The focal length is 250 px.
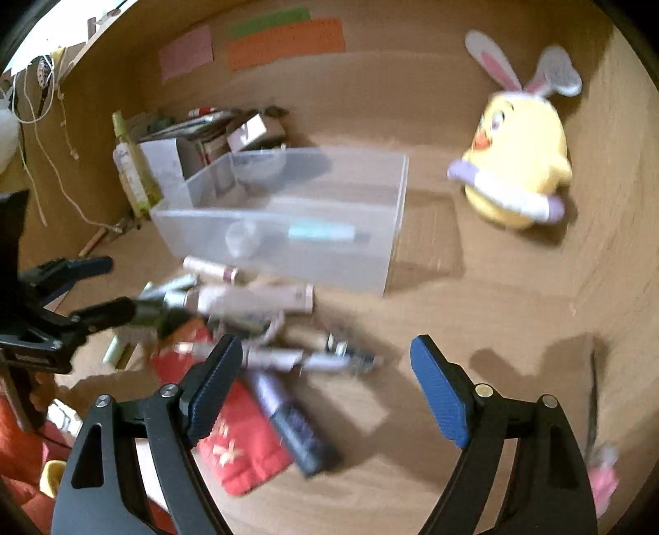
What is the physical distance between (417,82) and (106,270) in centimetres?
46.6

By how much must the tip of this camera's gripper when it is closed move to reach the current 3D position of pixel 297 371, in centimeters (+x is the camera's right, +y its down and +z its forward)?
(-2.2, 3.6, 4.6)

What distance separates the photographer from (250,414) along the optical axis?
0.15 meters

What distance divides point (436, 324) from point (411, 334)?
2.4cm

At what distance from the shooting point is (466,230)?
27.4 centimetres

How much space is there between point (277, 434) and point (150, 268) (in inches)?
10.66

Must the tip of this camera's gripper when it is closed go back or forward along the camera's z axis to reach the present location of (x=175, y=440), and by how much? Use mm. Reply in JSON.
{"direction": "back", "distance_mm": 82}

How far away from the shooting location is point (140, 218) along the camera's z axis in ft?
1.27

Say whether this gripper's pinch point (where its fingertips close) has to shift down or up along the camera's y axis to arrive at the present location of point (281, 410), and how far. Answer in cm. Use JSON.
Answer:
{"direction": "down", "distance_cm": 4.4}

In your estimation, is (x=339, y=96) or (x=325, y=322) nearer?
(x=325, y=322)

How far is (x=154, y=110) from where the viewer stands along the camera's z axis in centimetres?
39.5

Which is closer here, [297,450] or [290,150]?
[297,450]

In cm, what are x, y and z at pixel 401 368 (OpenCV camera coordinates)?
(5.5, 6.9, 16.9)

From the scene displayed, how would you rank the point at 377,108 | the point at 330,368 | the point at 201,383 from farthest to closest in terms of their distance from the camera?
the point at 377,108
the point at 330,368
the point at 201,383

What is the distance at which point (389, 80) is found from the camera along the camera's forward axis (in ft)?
0.95

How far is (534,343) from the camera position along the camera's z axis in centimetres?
15.8

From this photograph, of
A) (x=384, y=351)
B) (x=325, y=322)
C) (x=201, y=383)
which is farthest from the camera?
(x=325, y=322)

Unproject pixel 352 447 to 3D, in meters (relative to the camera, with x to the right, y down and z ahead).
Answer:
(0.017, 0.110, 0.132)

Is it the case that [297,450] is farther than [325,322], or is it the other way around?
[325,322]

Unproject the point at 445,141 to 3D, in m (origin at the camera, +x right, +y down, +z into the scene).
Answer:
(0.191, -0.208, 0.332)

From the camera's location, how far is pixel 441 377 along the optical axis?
7.7cm

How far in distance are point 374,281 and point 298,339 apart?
0.266ft

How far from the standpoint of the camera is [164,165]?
0.32 metres

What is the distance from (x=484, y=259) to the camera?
0.24m

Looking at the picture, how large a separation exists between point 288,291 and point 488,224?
26.5 centimetres

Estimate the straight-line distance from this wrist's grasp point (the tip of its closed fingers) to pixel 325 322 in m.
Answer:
0.08

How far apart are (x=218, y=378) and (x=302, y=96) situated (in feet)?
1.38
